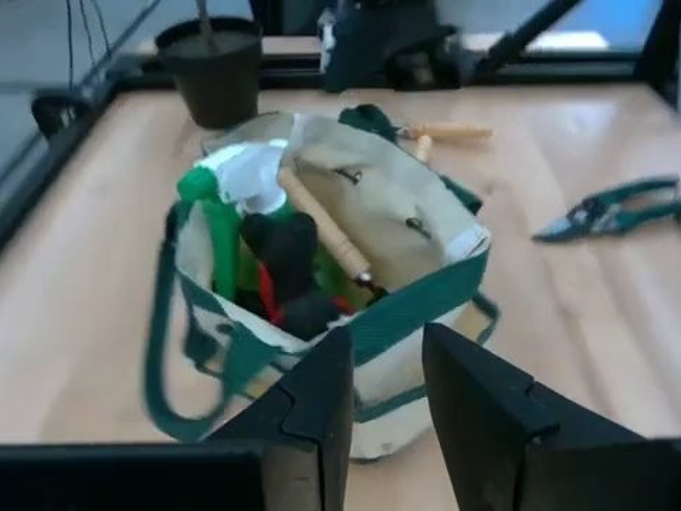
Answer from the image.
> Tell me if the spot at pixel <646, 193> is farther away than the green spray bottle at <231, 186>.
Yes
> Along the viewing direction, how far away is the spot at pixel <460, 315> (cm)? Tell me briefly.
Its depth is about 22.4 cm.
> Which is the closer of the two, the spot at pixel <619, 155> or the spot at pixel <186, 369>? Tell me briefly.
It's the spot at pixel <186, 369>.
